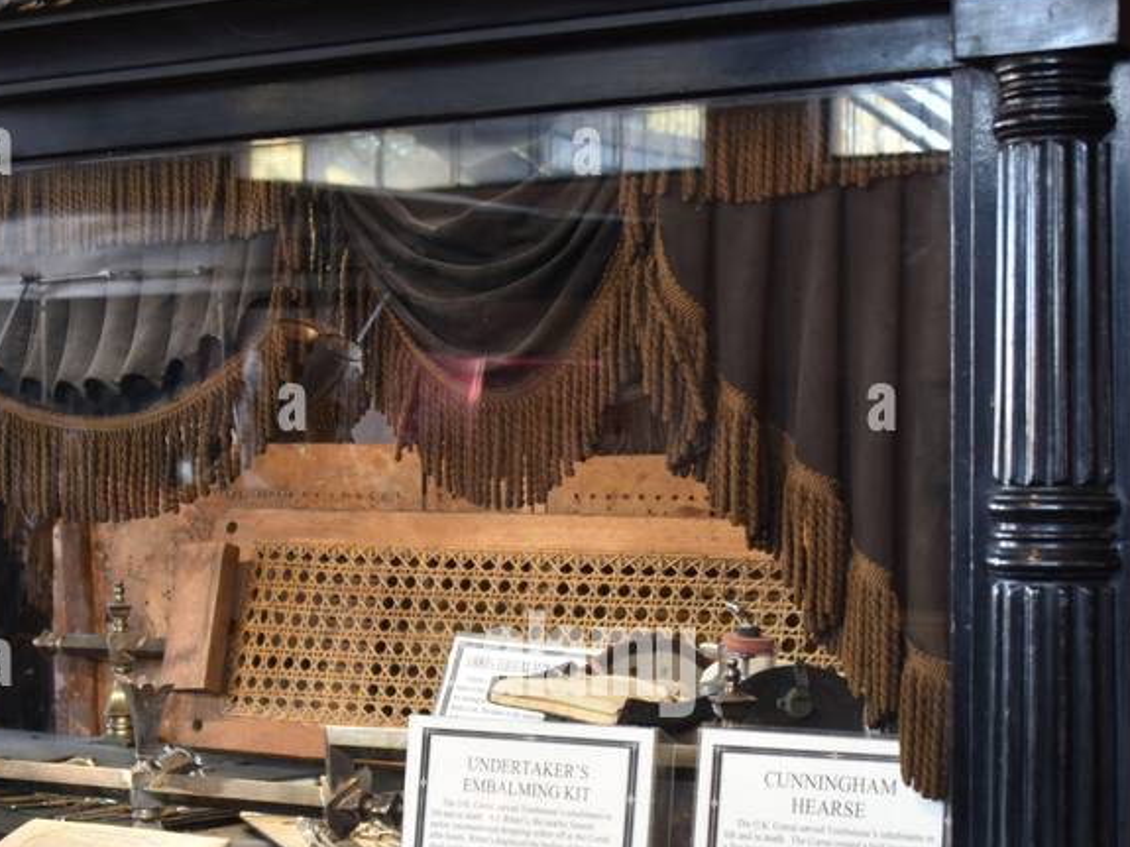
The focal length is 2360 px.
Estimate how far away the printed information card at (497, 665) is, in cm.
271.3
